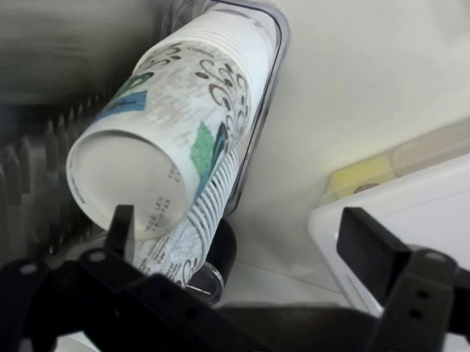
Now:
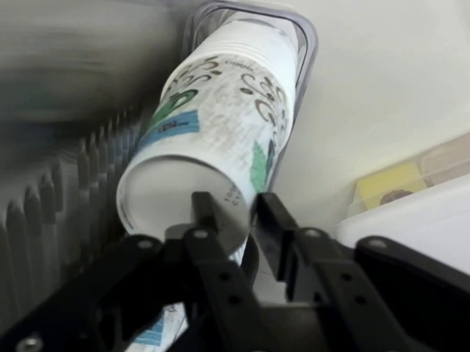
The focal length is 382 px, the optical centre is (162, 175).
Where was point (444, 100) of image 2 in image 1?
[415, 95]
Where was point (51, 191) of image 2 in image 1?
[16, 168]
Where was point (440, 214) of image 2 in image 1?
[404, 204]
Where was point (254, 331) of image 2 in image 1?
on the gripper
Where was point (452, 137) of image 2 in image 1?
[422, 132]
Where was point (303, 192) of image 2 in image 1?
[280, 184]
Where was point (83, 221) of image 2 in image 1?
[51, 200]
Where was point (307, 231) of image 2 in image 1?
on the gripper
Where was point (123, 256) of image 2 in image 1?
on the gripper
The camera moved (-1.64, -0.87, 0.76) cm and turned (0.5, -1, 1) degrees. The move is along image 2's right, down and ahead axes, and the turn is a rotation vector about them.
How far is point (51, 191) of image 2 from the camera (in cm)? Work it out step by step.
In image 1: (16, 168)
Lens distortion: small
Without the rotation = (16, 168) rotated by (-0.5, 1, -1) degrees = (24, 174)
Shift in x = 24 − 51 = -27 px
Pixels from centre = 24 − 162 = -138 px
Depth = (focal length × move right − pixels from centre × move ahead) / shift = (382 × (-1.64) − (-138) × 0.76) / (-27) = (-626.48 − (-104.88)) / (-27) = -521.6 / (-27) = 19.3 cm
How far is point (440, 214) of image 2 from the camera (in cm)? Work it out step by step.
In image 1: (404, 204)
Lens distortion: small
Without the rotation = (404, 204) rotated by (-0.5, 1, -1) degrees = (414, 203)
Shift in x = 414 − 440 = -26 px
Pixels from centre = 414 − 162 = 252 px
Depth = (focal length × move right − pixels from centre × move ahead) / shift = (382 × (-1.64) − 252 × 0.76) / (-26) = (-626.48 − 191.52) / (-26) = -818 / (-26) = 31.5 cm
